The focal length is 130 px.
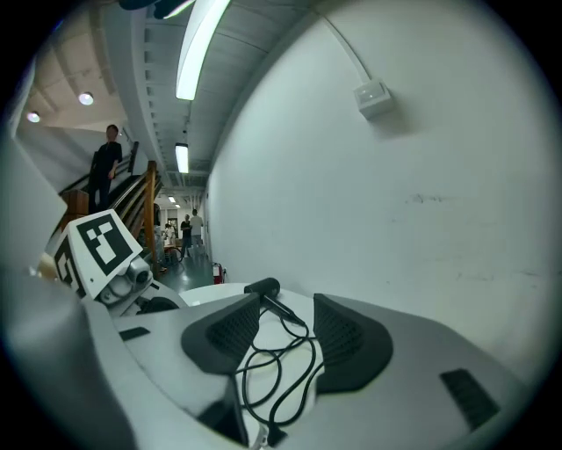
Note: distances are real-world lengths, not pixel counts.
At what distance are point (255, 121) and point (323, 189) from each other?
0.796m

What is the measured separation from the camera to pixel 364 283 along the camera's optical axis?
0.298 m

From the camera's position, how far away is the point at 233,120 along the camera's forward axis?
1.272 m

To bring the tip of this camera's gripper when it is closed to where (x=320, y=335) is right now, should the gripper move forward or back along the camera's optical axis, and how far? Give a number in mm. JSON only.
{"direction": "back", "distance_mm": 20}

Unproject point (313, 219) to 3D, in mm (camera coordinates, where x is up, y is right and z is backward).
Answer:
(23, 99, -439)

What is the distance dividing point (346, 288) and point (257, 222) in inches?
23.00

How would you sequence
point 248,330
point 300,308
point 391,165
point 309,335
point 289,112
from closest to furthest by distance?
point 248,330 < point 391,165 < point 309,335 < point 300,308 < point 289,112

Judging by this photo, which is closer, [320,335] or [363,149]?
[320,335]

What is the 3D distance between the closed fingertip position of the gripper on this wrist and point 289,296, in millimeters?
408

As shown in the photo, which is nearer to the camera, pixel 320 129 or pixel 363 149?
pixel 363 149

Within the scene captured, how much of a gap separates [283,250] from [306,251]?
139 millimetres

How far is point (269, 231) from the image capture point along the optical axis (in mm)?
672

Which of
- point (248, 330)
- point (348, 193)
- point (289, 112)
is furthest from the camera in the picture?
point (289, 112)

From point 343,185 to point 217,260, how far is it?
7.397ft

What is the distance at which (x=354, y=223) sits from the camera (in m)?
0.325

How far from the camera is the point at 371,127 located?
25.4cm

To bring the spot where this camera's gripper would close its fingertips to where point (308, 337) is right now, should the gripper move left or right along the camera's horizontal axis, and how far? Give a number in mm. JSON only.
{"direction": "right", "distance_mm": 66}

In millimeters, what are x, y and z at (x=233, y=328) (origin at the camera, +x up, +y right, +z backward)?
(-57, -28, -61)

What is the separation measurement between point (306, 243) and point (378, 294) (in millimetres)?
275

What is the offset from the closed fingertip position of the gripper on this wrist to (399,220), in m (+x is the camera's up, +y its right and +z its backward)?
(0.066, 0.259, -0.129)

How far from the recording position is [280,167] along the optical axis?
1.885 feet

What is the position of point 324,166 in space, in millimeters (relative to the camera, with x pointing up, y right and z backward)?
(188, 129, -388)

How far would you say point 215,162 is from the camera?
204.7cm

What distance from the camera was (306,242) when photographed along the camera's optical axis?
1.540 feet

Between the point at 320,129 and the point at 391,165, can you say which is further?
the point at 320,129

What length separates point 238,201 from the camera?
3.437ft

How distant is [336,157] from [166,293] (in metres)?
0.480
